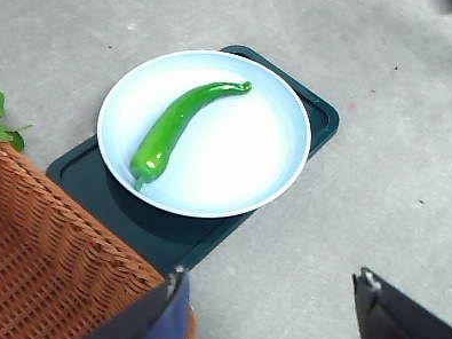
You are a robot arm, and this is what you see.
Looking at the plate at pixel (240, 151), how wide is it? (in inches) 8.0 in
